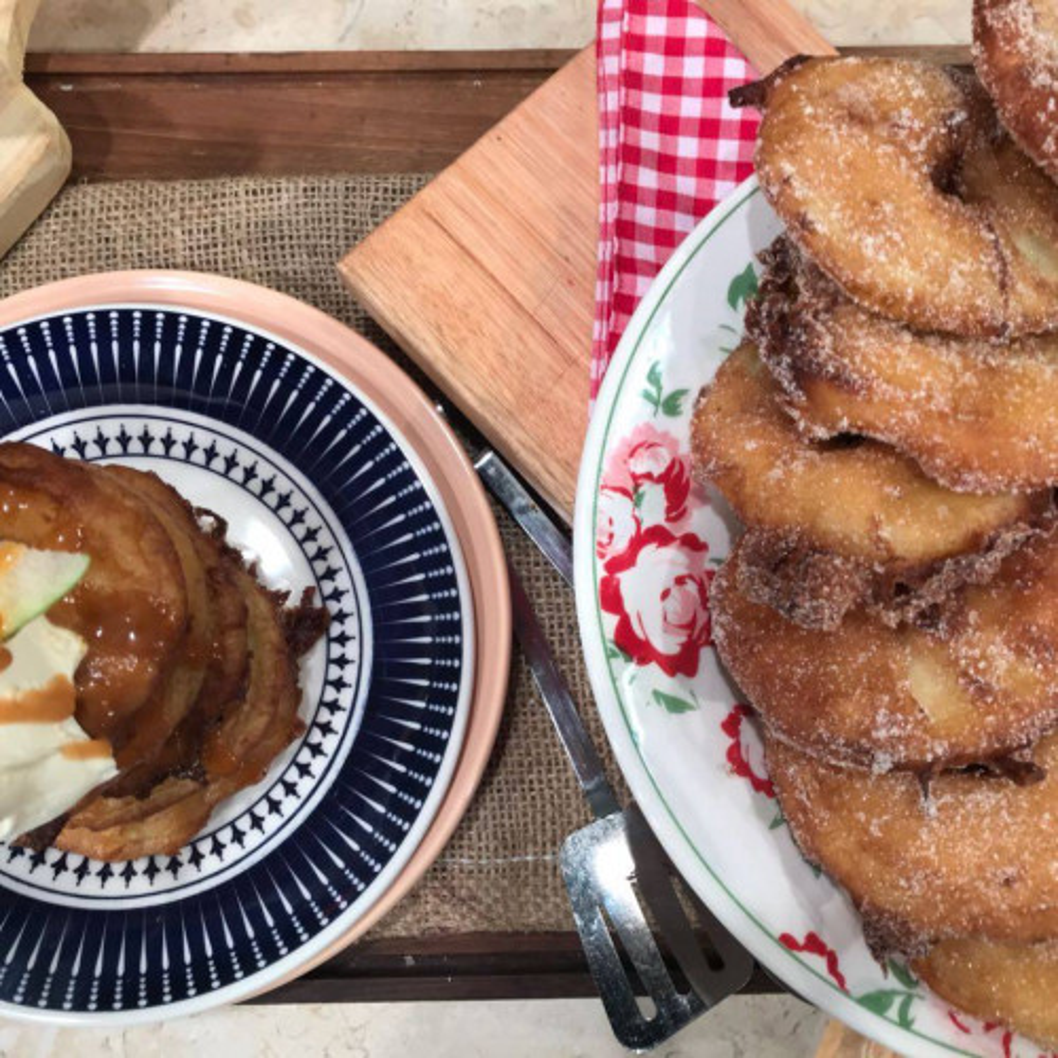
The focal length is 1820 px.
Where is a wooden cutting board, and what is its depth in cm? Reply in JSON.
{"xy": [504, 278], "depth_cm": 70.2}
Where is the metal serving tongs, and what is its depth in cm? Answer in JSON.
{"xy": [618, 845], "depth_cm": 68.6}
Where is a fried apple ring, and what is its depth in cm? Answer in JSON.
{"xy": [841, 511], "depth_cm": 53.0}
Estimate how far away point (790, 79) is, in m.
0.521
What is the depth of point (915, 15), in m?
0.778
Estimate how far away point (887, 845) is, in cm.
55.6
